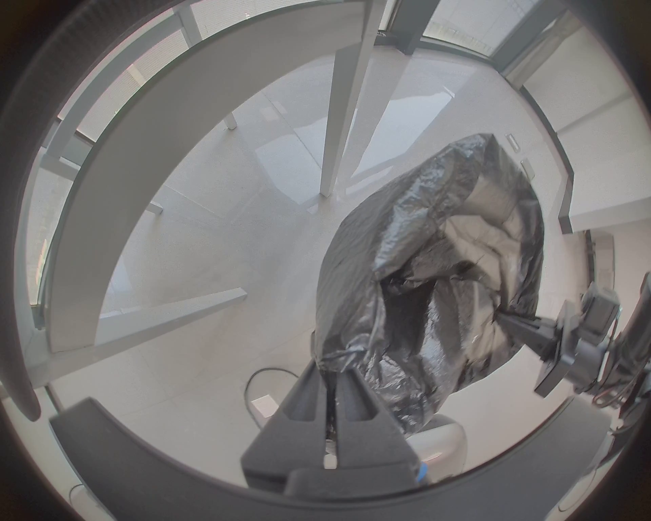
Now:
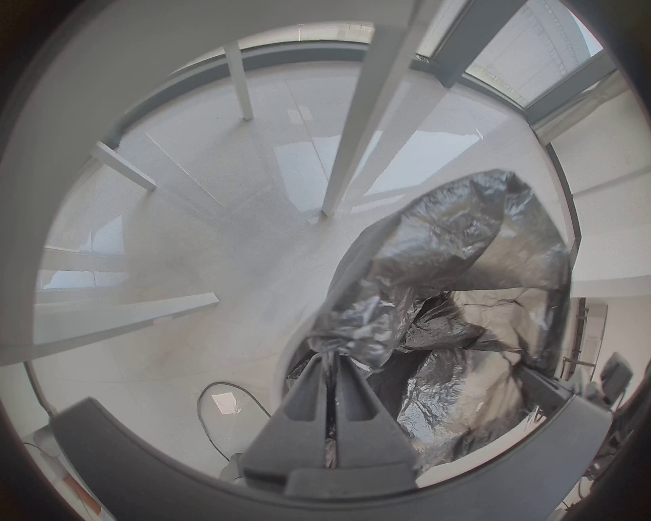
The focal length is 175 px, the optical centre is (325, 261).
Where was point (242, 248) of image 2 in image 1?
[257, 242]
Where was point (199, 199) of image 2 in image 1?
[207, 209]
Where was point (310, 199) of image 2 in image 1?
[306, 187]
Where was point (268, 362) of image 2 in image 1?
[302, 339]
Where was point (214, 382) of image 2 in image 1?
[257, 370]
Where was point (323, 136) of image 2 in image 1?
[302, 125]
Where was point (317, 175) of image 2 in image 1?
[308, 163]
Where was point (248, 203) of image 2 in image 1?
[253, 202]
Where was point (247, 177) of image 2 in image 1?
[245, 180]
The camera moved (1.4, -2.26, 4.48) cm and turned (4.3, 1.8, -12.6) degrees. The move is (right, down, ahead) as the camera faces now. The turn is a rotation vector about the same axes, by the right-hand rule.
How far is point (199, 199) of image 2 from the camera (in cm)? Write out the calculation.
In image 1: (207, 209)
Lens distortion: too large to triangulate
Estimated depth ≈ 35.6 cm
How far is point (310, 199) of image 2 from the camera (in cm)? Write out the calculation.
In image 1: (306, 187)
Lens distortion: small
Corrected for the turn = (306, 187) rotated by (-4.3, -1.8, 12.6) degrees = (316, 199)
Shift in x = 316 - 310 = 6 px, too small to triangulate
Estimated depth ≈ 39.2 cm
